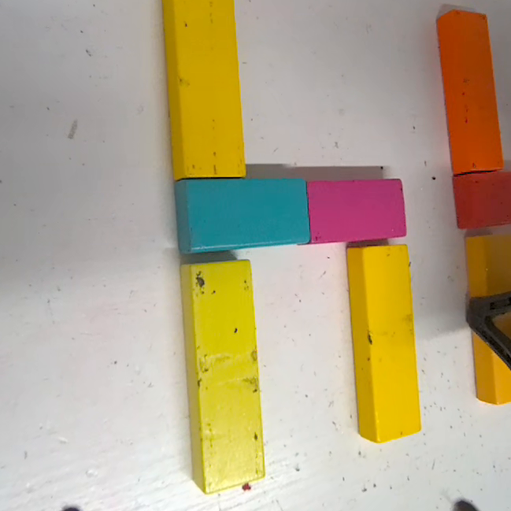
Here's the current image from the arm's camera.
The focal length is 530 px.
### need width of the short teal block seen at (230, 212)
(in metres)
0.028m

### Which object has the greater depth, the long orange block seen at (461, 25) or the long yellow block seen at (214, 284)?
The long orange block

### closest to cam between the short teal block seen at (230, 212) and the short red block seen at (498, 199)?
The short teal block

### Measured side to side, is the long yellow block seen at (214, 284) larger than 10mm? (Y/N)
Y

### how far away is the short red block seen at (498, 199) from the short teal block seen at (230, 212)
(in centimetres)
17.1cm

